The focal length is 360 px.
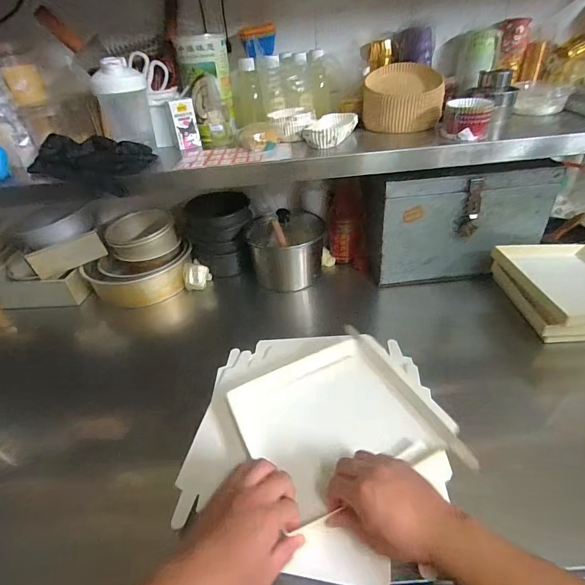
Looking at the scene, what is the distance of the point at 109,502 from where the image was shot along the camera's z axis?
133.0cm

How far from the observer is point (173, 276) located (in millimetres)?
864

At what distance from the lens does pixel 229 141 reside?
75.0cm

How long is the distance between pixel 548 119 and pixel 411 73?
29.2 centimetres

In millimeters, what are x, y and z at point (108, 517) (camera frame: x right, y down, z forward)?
(-663, 814, 1318)

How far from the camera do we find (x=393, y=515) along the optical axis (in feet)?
1.207

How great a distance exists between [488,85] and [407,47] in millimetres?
177

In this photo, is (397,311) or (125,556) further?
(125,556)

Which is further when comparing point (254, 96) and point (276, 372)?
point (254, 96)

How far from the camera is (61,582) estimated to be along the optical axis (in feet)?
3.909

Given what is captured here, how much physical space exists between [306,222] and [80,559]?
1.373 m

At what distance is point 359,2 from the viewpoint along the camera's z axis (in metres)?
0.745

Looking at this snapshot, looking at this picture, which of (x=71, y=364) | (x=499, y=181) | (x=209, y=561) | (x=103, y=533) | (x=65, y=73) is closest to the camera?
(x=209, y=561)

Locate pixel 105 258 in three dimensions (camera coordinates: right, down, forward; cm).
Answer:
(-46.6, -8.5, 90.7)

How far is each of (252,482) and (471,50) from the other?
0.877 m

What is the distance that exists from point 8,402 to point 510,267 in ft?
4.623

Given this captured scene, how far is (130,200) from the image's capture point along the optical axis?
0.943 metres

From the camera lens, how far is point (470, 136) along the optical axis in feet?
2.041

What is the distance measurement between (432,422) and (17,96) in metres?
0.974

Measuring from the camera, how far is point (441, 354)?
96.0cm

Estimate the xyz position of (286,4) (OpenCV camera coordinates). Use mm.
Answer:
(-12, -588, 745)

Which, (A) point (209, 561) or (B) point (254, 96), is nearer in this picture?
(A) point (209, 561)

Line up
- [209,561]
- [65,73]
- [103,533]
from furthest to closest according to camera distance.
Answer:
[103,533], [65,73], [209,561]
